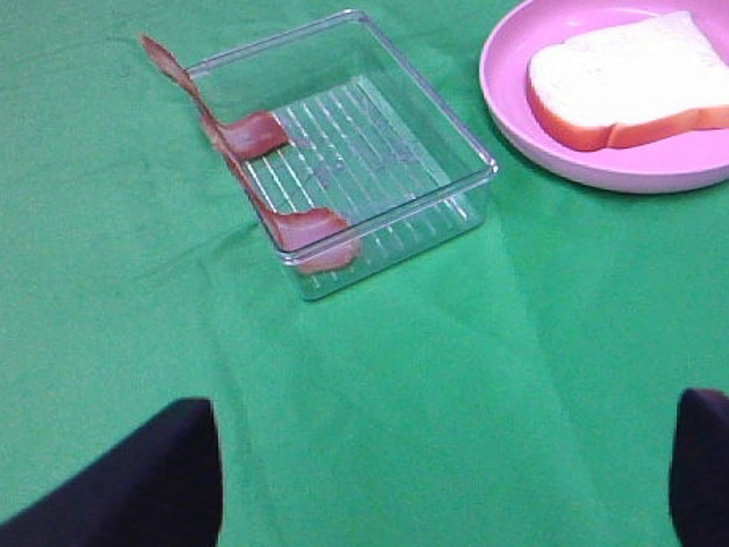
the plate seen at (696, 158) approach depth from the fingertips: 380 mm
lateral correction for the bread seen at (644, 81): right by 139 mm
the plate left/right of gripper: right
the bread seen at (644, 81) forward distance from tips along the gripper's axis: 416 mm
